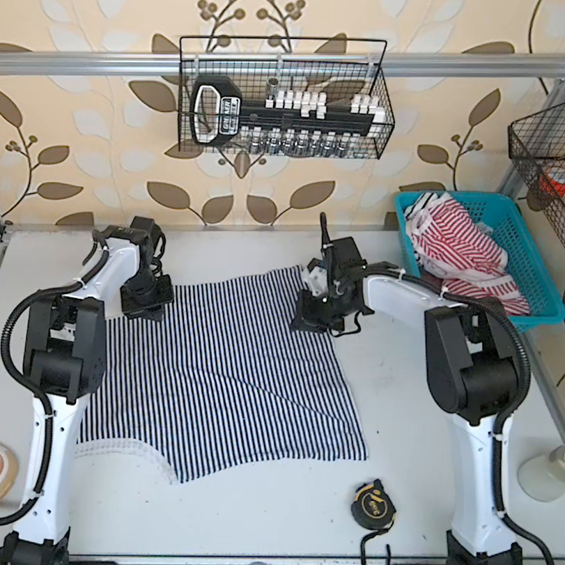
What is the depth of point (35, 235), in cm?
122.9
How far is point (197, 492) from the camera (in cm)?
85.1
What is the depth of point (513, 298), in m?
1.01
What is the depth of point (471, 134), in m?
1.07
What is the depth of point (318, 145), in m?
0.90
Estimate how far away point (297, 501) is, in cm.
84.0
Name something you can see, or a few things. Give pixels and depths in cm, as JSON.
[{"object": "red cap plastic bottle", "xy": [554, 178], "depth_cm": 89.5}, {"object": "black white tool rack", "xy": [281, 123], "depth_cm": 85.8}]
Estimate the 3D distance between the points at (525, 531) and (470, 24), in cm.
80.3
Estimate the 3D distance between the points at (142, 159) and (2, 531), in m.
0.75
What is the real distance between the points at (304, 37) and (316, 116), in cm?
18.1
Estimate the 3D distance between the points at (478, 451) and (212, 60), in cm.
74.3
